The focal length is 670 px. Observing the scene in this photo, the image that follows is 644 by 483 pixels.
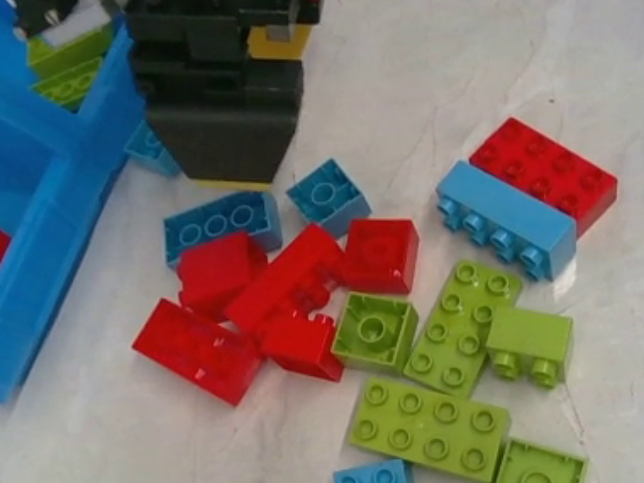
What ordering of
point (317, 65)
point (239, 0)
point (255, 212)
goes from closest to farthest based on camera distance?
1. point (239, 0)
2. point (255, 212)
3. point (317, 65)

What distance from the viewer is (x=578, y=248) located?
1.035 ft

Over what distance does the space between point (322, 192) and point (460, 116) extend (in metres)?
0.089

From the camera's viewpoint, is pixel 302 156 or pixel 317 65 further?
pixel 317 65

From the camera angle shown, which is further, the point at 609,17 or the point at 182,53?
the point at 609,17

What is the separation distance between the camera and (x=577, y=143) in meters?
0.342

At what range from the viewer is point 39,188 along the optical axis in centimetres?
37.8

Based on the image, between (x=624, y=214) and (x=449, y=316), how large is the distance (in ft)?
0.314

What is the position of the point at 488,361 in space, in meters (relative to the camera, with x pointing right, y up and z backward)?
(0.077, -0.055, -0.303)

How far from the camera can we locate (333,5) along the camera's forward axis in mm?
450

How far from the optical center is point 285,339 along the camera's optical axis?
0.309 m

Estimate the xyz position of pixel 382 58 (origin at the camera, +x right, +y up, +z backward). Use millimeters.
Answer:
(37, 111, -414)

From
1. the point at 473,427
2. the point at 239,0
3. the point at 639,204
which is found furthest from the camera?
the point at 639,204

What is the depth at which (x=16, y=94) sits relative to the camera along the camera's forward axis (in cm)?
37.1

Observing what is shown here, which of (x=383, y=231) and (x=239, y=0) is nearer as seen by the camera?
(x=239, y=0)

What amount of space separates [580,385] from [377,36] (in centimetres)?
24.7

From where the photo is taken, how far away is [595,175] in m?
0.308

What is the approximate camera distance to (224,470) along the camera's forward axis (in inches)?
12.67

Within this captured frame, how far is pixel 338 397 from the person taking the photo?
1.050 feet

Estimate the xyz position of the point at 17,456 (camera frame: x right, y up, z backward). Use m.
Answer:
(-0.173, -0.122, -0.366)

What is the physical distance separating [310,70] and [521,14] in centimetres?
12.9

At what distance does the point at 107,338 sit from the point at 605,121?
29.6cm

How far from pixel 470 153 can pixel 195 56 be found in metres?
0.171
